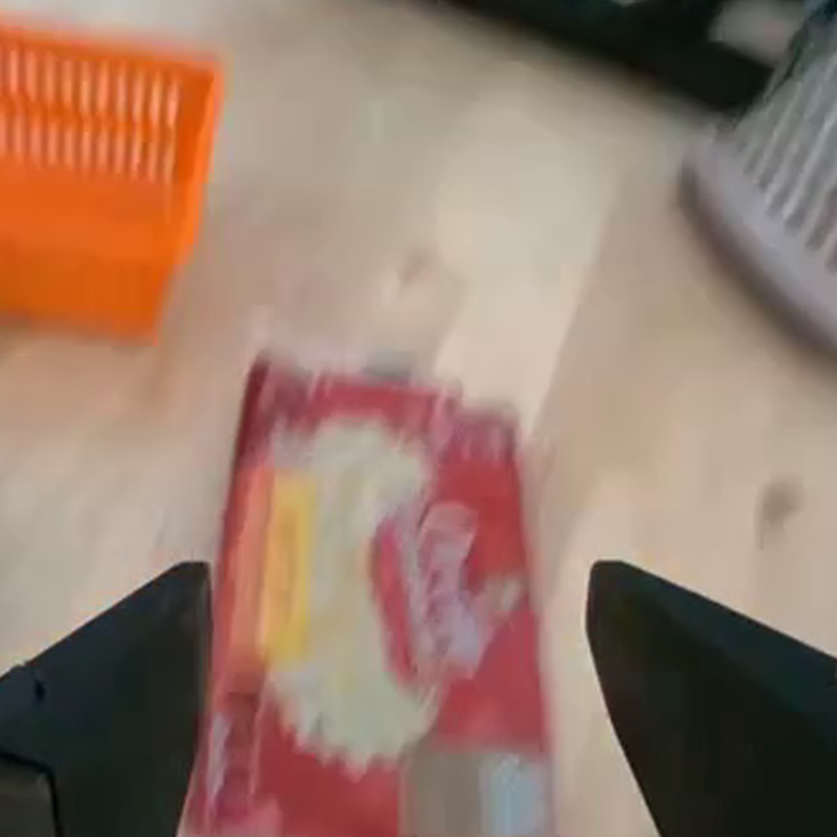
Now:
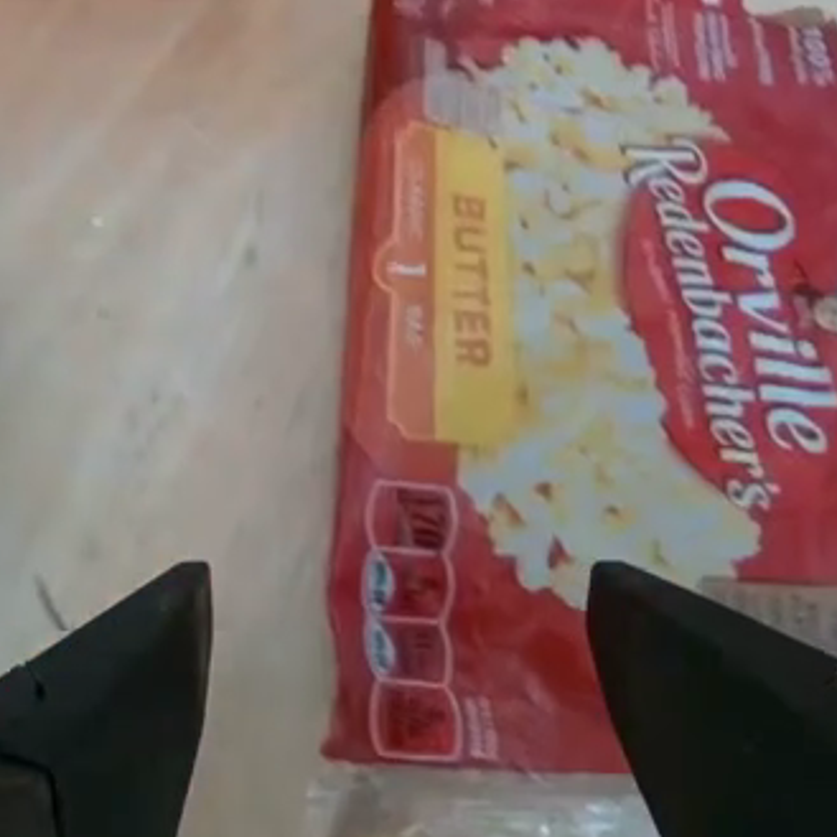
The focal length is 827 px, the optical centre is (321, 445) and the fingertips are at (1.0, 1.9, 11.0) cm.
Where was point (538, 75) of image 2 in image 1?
[337, 440]
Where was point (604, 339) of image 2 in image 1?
[356, 605]
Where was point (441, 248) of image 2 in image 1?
[271, 546]
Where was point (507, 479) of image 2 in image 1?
[299, 680]
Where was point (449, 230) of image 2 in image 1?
[276, 536]
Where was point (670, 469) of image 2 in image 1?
[389, 677]
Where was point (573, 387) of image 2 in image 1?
[336, 632]
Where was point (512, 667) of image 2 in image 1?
[289, 787]
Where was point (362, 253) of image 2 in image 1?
[226, 546]
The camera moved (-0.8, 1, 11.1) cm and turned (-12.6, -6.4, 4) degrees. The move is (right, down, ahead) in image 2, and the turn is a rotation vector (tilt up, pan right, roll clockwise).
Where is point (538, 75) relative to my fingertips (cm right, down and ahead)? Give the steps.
In image 1: (337, 440)
Lens distortion: small
Without the rotation = (337, 440) rotated by (12.6, 6.4, -4) degrees = (425, 250)
Parallax in y = 250 − 75 = 175 px
Pixels from centre = 250 − 445 = -195 px
Depth = (focal length × move down − pixels from centre × move ahead) ÷ parallax = (827 × 1 − (-195) × 11.1) ÷ 175 = (827 − (-2164.5)) ÷ 175 = 2991.5 ÷ 175 = 17.1 cm
Right of the camera = (x − centre x) × depth ÷ focal length = (538 − 321) × 17.1 ÷ 827 = 4.5 cm
Down from the camera = (y − centre y) × depth ÷ focal length = (75 − 445) × 17.1 ÷ 827 = -7.7 cm
From the fingertips = (right, down, depth) − fingertips = (4.5, -7.7, 17.1) − (1.0, 1.9, 11.0) = (3.5, -9.6, 6.1) cm
Is that point where the fingertips would close? no
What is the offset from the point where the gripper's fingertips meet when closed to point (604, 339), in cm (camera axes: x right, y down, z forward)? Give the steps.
In image 1: (356, 605)
Lens distortion: small
Without the rotation = (356, 605) rotated by (12.6, 6.4, -4) degrees = (453, 416)
Parallax in x = 453 − 604 = -151 px
Pixels from centre = 453 − 321 = 132 px
Depth = (focal length × move right − pixels from centre × move ahead) ÷ parallax = (827 × (-0.8) − 132 × 11.1) ÷ (-151) = (-661.6 − 1465.2) ÷ (-151) = -2126.8 ÷ (-151) = 14.1 cm
Right of the camera = (x − centre x) × depth ÷ focal length = (604 − 321) × 14.1 ÷ 827 = 4.8 cm
Down from the camera = (y − centre y) × depth ÷ focal length = (339 − 445) × 14.1 ÷ 827 = -1.8 cm
From the fingertips = (right, down, depth) − fingertips = (4.8, -1.8, 14.1) − (1.0, 1.9, 11.0) = (3.8, -3.7, 3.1) cm
Is that point where the fingertips would close? no
